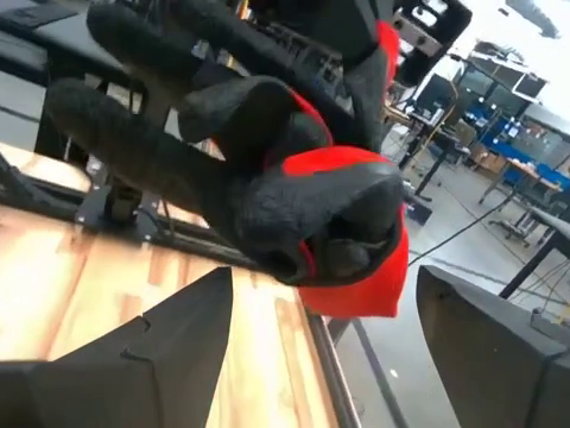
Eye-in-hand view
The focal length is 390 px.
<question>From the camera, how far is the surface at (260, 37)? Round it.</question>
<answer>14 centimeters</answer>
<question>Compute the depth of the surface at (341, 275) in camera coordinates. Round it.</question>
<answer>15 centimeters</answer>
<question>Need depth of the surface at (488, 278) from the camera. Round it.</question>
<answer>409 centimeters</answer>
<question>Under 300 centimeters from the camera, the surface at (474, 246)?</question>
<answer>nope</answer>
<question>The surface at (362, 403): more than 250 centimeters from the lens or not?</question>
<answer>nope</answer>
